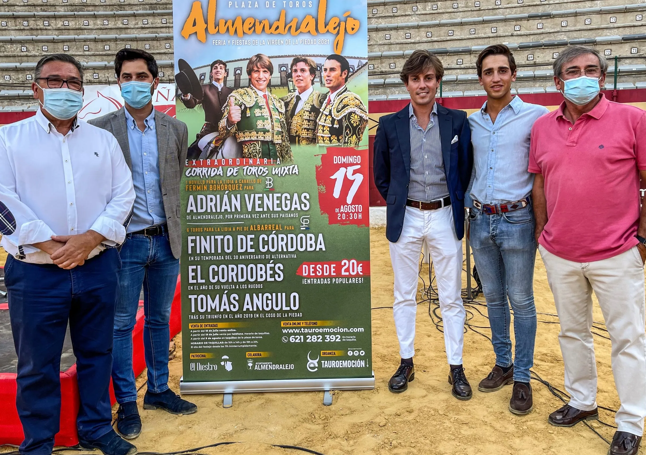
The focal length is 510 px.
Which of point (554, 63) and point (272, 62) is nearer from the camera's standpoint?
point (554, 63)

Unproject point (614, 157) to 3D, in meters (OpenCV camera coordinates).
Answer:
(1.48, -0.35, 2.60)

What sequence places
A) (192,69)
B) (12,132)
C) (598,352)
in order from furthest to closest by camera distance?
(598,352)
(192,69)
(12,132)

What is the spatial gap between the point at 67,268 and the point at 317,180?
1.59m

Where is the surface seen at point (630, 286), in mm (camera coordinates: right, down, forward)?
(1588, 307, 2645)

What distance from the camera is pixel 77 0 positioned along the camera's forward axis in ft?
49.2

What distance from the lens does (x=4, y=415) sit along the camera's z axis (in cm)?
288

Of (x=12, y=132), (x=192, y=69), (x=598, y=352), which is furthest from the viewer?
(x=598, y=352)

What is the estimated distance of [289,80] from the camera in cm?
333

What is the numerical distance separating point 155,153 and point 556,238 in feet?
7.75

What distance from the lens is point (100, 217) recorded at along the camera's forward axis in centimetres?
260

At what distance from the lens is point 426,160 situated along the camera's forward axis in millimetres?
3312

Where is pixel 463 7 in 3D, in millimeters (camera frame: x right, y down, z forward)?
(3757, -5882, 13638)

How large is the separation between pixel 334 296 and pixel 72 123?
6.21 ft

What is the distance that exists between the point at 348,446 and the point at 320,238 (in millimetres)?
1289

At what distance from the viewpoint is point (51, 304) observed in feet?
8.29

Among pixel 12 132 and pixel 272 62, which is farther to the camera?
pixel 272 62

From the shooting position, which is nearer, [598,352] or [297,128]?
[297,128]

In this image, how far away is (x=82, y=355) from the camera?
2.79 metres

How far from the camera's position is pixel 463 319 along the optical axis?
341 cm

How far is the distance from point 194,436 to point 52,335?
1.01m

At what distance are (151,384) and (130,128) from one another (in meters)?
1.64

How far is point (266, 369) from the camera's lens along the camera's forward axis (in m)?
3.50
